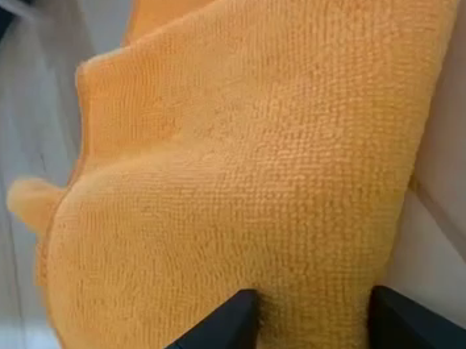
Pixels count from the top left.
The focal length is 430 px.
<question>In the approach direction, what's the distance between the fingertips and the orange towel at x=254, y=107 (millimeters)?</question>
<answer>That'd be 27 millimeters.</answer>
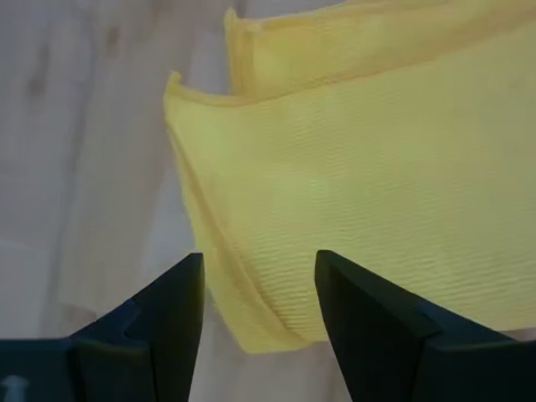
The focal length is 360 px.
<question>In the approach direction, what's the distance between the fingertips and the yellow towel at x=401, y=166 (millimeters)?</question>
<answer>That'd be 44 millimeters.</answer>
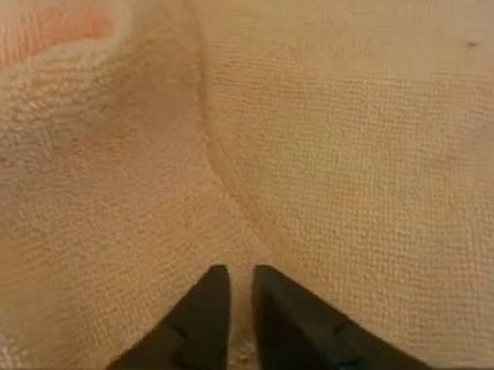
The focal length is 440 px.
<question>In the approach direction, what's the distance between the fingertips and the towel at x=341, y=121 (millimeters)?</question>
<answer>That'd be 44 millimeters.</answer>
